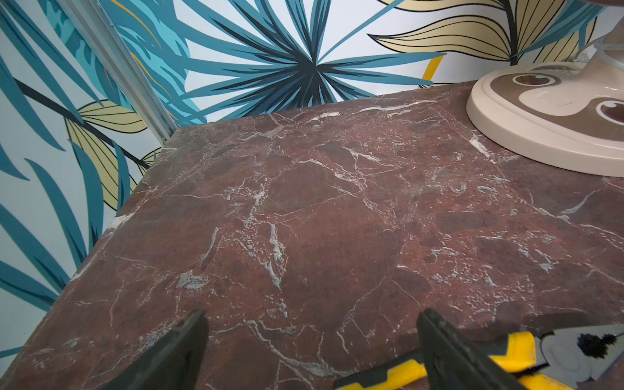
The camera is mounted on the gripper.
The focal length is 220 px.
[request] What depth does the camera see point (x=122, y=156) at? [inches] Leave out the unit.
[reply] 14
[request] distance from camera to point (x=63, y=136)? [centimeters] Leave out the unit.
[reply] 29
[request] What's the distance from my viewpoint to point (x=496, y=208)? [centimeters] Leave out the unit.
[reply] 21
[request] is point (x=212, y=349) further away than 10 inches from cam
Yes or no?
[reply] no
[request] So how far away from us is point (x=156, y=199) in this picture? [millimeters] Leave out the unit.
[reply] 292
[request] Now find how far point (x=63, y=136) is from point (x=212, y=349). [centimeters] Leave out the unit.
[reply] 33
